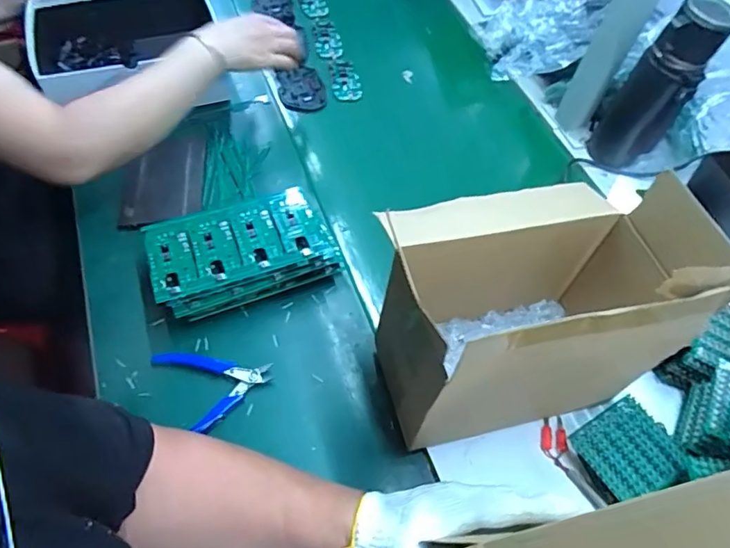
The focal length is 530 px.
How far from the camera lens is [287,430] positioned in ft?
1.77

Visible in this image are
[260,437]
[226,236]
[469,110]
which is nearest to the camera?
[260,437]

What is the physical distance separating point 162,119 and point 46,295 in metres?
0.34

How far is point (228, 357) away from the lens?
57.8cm

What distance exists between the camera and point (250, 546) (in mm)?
437

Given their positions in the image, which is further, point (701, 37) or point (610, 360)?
point (701, 37)

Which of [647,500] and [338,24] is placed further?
[338,24]

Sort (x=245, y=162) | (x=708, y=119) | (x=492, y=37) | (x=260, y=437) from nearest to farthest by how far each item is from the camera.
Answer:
(x=260, y=437) → (x=245, y=162) → (x=708, y=119) → (x=492, y=37)

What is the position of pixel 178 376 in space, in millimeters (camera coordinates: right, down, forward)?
(-196, 108, 556)

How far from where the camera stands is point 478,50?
909 millimetres

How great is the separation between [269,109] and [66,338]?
1.425 ft

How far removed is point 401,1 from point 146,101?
61.0 cm

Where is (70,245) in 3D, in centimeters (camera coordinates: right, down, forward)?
(-39.7, -3.9, 71.1)

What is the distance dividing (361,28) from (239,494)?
789 millimetres

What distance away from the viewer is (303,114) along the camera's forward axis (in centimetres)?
81.2

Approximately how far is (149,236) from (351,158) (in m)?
0.44

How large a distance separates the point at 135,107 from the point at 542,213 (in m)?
0.43

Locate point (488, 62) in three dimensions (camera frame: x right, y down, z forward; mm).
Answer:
(212, -364, 920)

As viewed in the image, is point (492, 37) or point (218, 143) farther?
point (492, 37)

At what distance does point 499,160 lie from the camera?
1057mm

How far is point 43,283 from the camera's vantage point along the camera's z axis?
726mm

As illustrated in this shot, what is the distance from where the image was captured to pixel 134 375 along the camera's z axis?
552 millimetres

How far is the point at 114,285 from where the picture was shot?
0.62m
